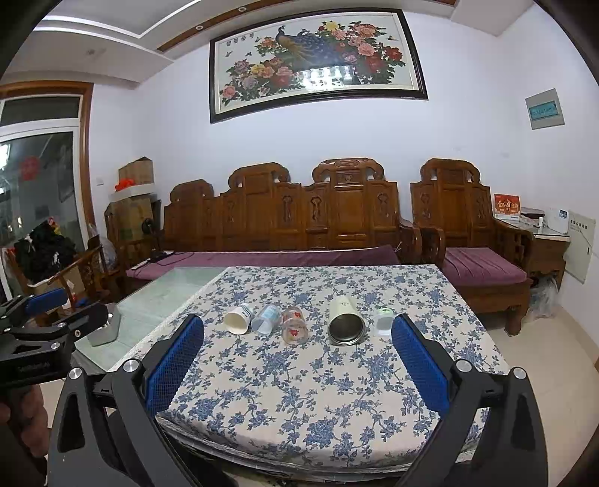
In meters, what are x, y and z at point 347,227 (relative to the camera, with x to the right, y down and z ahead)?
(0.353, -0.180, 1.615)

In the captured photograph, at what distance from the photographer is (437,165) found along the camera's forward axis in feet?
4.52

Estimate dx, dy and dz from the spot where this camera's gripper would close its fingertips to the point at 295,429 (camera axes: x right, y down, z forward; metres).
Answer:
(-0.006, 0.266, 0.180)

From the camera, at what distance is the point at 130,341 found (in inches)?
21.64

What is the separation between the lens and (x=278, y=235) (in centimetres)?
174.1

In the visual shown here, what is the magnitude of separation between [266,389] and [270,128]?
1.77 metres

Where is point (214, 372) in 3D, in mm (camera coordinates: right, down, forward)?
(-191, 275, 454)

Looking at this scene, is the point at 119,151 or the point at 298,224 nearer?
the point at 298,224

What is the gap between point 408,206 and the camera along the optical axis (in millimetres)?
1548

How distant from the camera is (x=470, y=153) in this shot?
1292mm

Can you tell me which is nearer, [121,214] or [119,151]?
[121,214]

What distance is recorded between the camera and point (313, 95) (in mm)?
1479

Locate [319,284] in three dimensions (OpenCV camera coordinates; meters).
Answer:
(0.080, 0.121, 0.867)

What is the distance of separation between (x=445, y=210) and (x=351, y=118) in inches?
38.01

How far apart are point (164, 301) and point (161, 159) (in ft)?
6.05

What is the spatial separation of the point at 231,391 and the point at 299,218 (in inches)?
55.70

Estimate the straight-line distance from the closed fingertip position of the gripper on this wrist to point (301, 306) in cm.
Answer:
60.4

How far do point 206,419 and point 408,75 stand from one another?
2.16 meters

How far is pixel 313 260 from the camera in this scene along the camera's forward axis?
1.44 m

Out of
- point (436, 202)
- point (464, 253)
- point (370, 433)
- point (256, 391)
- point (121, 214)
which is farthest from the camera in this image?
point (121, 214)

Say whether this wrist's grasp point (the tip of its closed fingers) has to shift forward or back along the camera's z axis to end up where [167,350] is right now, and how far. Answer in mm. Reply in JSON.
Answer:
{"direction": "back", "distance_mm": 49}

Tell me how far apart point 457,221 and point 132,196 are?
274.4 cm

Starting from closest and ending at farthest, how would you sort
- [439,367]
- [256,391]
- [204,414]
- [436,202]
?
1. [439,367]
2. [204,414]
3. [256,391]
4. [436,202]

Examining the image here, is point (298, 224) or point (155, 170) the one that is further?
point (155, 170)

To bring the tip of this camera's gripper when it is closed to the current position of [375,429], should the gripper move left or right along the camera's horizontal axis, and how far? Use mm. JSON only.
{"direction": "right", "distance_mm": 129}

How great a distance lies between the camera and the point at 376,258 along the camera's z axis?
4.432ft

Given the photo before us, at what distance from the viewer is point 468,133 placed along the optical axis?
1.25 metres
